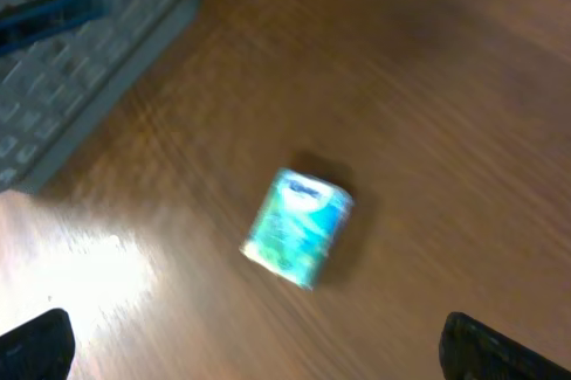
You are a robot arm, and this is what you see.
required jaw opening for the teal tissue pack at 307,206: 2.3 inches
the teal tissue pack at 307,206 distance from lens: 11.0 inches
